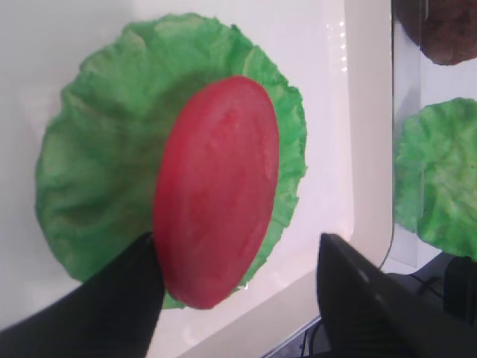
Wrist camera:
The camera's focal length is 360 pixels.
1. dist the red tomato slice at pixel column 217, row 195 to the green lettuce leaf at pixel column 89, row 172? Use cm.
4.7 cm
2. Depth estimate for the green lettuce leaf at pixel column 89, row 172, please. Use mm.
127 mm
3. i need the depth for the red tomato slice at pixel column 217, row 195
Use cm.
11.5 cm
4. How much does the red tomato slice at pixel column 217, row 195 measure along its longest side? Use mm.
77 mm
